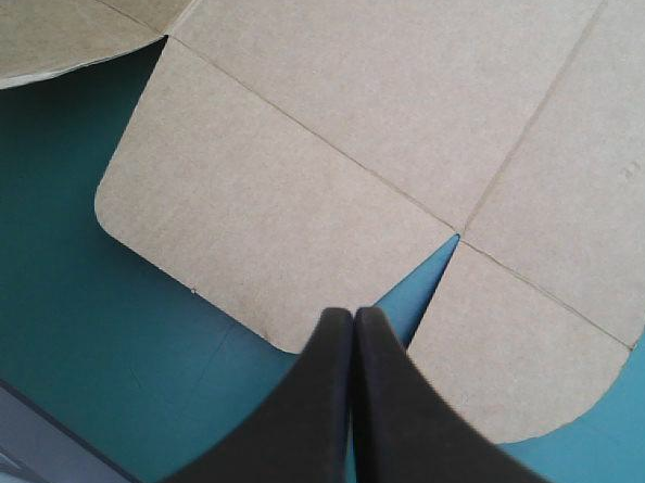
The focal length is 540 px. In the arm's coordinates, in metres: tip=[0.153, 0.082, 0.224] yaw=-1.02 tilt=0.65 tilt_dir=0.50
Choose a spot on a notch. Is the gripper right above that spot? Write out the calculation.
Notch: pixel (435, 272)
Spot straight below the gripper: (336, 352)
Offset right in the picture ≈ 0.046 m
Offset up in the picture ≈ 0.037 m
Picture right, in the arm's axes = (cos(yaw), sin(yaw)) = (cos(-1.02), sin(-1.02)) = (0.523, -0.852)
Picture up, in the arm's axes = (-sin(yaw), cos(yaw)) = (0.852, 0.523)
Move = offset right × picture right + offset up × picture up = 0.046 × (0.523, -0.852) + 0.037 × (0.852, 0.523) = (0.056, -0.020) m
New position = tip + move = (0.153, 0.082) + (0.056, -0.020) = (0.209, 0.062) m
Distance to move = √(0.056² + (-0.020)²) = 0.059 m
Lined up (within 0.02 m)? 0.059 ≥ 0.02, so no
